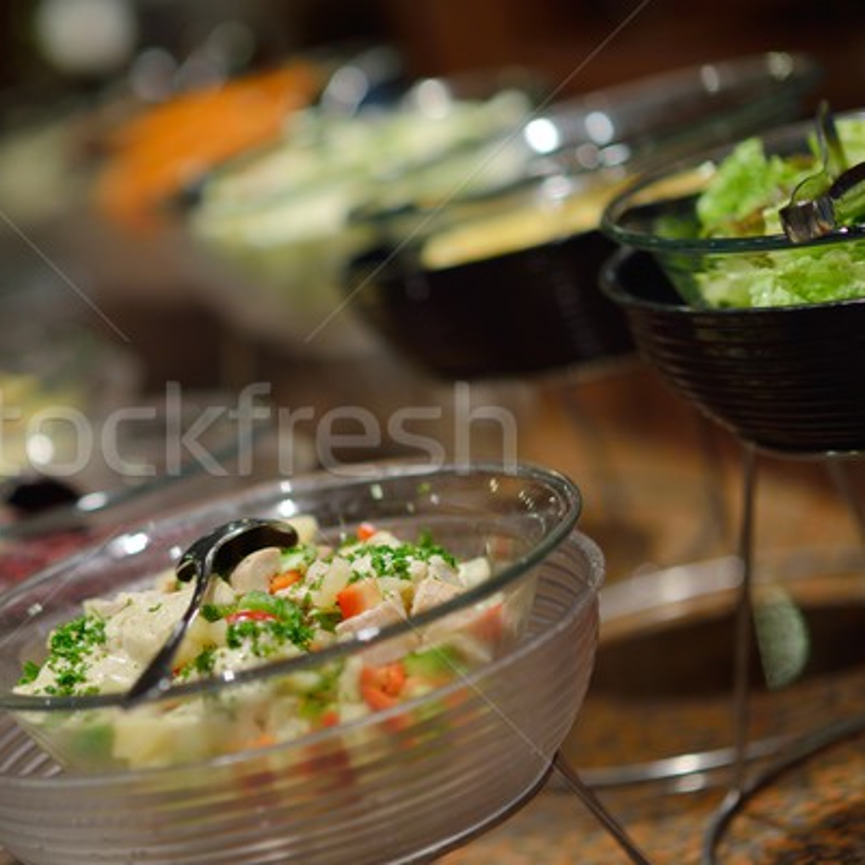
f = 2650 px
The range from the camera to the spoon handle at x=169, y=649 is 98.2 centimeters.
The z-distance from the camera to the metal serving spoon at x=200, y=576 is 103.9 centimeters.
